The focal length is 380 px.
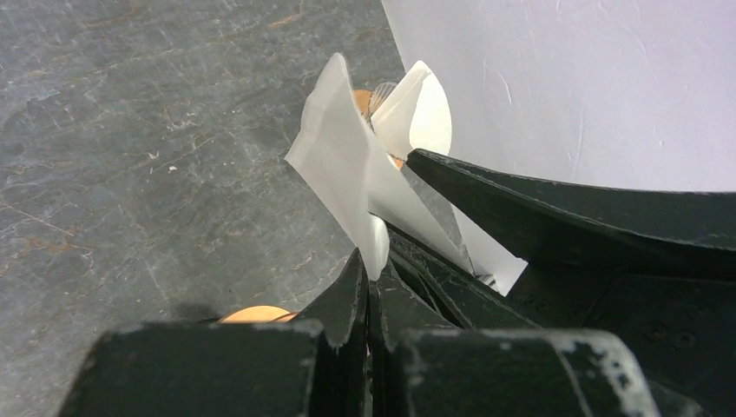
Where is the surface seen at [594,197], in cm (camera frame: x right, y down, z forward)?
(7.3, -0.4, 12.4)

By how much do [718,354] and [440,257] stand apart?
75 millimetres

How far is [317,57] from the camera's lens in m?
0.630

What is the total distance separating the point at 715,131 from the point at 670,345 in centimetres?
60.2

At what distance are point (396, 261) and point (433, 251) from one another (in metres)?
0.014

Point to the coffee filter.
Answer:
(347, 175)

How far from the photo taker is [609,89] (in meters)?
0.594

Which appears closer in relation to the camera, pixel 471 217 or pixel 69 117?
pixel 471 217

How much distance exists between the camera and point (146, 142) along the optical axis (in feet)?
1.435

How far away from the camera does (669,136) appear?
560 mm

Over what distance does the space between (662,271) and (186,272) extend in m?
0.455

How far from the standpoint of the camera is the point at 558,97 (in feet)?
2.128

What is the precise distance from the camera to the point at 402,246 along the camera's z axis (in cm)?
13.9

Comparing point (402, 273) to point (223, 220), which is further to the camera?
point (223, 220)

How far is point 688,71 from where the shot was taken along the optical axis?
52.4 cm

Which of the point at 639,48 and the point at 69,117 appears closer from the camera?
the point at 69,117

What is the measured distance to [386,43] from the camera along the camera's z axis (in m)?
0.757

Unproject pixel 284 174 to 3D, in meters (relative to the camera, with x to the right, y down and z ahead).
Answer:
(-0.132, -0.052, 0.551)
